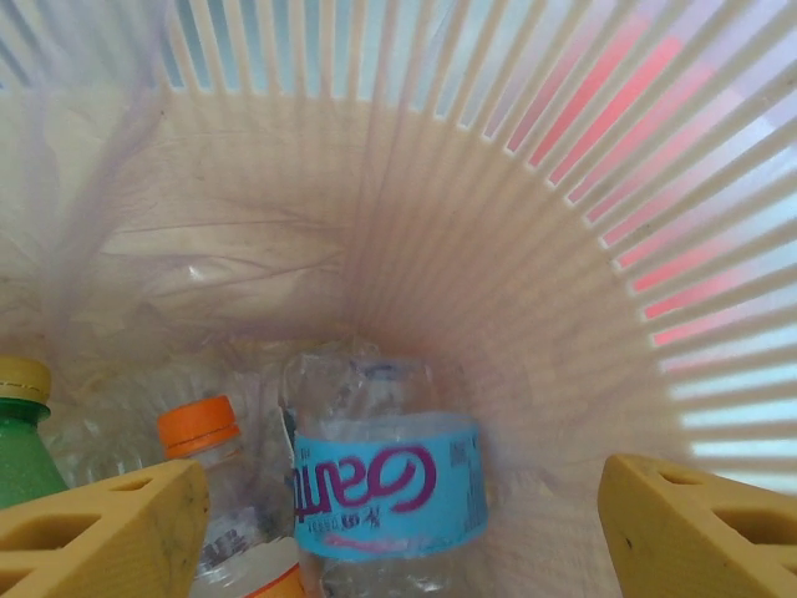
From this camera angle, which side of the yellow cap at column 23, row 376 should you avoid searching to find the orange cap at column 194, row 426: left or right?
Left
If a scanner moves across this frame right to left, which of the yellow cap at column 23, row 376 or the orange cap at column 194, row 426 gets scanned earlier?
The orange cap
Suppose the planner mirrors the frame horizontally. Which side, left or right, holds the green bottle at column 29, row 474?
Right
